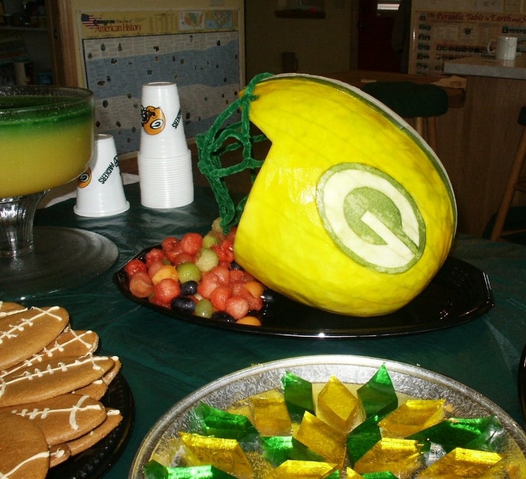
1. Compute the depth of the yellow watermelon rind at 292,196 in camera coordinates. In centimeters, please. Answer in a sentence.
From the viewpoint of this photo, the yellow watermelon rind at 292,196 is 88.3 cm away.
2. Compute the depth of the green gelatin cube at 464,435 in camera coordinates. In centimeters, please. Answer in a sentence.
From the viewpoint of this photo, the green gelatin cube at 464,435 is 69.5 cm away.
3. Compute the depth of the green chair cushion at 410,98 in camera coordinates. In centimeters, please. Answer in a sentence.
From the viewpoint of this photo, the green chair cushion at 410,98 is 298.6 cm away.
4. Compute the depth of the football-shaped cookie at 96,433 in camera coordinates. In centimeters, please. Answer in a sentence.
From the viewpoint of this photo, the football-shaped cookie at 96,433 is 70.9 cm away.
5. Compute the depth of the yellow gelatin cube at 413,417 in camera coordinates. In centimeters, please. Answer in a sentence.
From the viewpoint of this photo, the yellow gelatin cube at 413,417 is 72.6 cm away.
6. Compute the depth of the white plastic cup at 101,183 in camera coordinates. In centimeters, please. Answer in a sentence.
From the viewpoint of this photo, the white plastic cup at 101,183 is 135.9 cm away.
